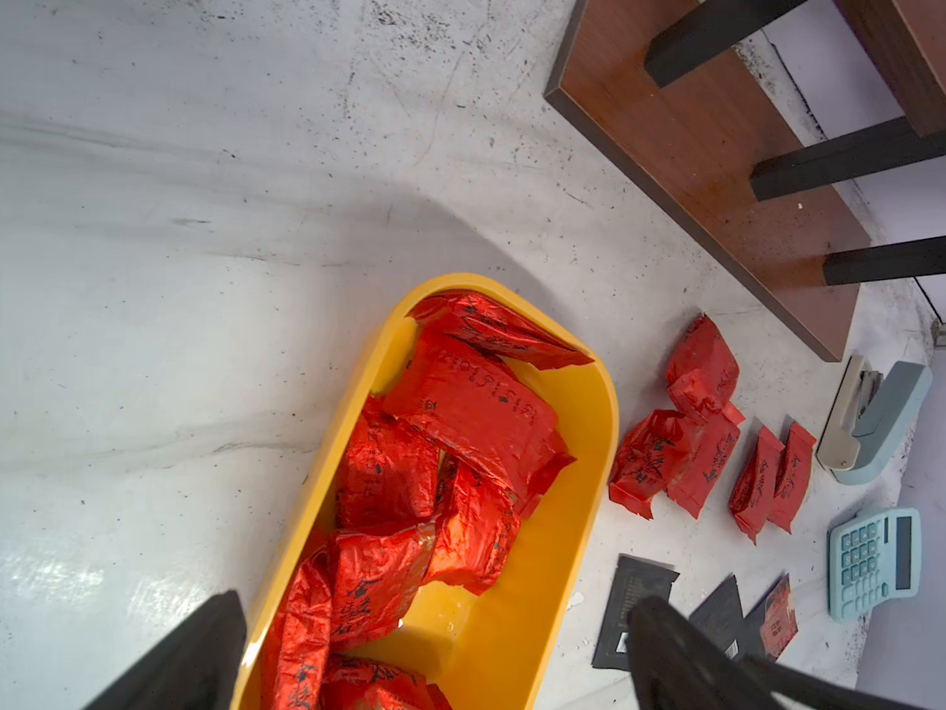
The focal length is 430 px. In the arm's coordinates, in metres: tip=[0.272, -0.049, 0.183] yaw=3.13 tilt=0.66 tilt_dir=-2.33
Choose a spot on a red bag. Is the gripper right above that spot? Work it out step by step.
Red bag: at (462, 314)
Going straight down, the gripper lands at: (303, 472)
Offset right in the picture ~ 0.067 m
Offset up in the picture ~ 0.080 m
Picture right, in the arm's axes = (cos(yaw), sin(yaw)) = (cos(3.13), sin(3.13)) = (-1.000, 0.012)
Picture up, in the arm's axes = (-sin(yaw), cos(yaw)) = (-0.012, -1.000)
Move = offset right * picture right + offset up * picture up = 0.067 * (-1.000, 0.012) + 0.080 * (-0.012, -1.000) = (-0.068, -0.079) m
Goal = tip + move = (0.272, -0.049) + (-0.068, -0.079) = (0.204, -0.128) m
Length of the move = sqrt((-0.068)**2 + (-0.079)**2) = 0.104 m
Lined up (within 0.02 m)? 0.104 >= 0.02, so no
